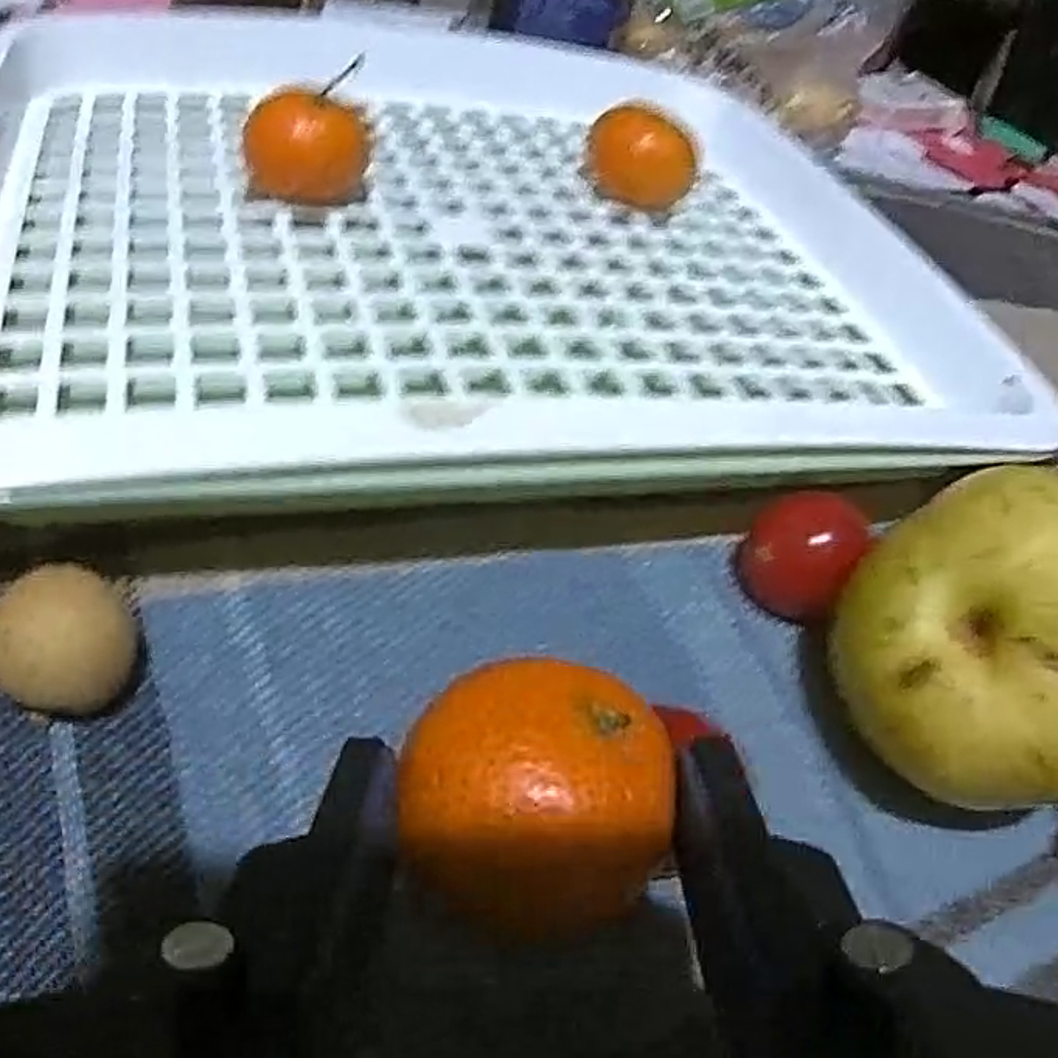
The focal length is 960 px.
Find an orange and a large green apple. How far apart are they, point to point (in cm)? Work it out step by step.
Orange: pixel (533, 777), depth ≈ 10.8 cm
Large green apple: pixel (1009, 637), depth ≈ 15.2 cm
Offset across the image ≈ 8.4 cm
Depth offset = 15.2 - 10.8 = 4.4 cm
Total distance = √(offset across the image² + depth offset²) = √(8.4² + 4.4²) = 9.5 cm
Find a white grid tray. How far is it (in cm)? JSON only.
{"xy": [76, 320], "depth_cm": 21.3}
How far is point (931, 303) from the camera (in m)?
0.297
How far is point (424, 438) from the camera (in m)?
0.168
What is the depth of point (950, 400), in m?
0.287
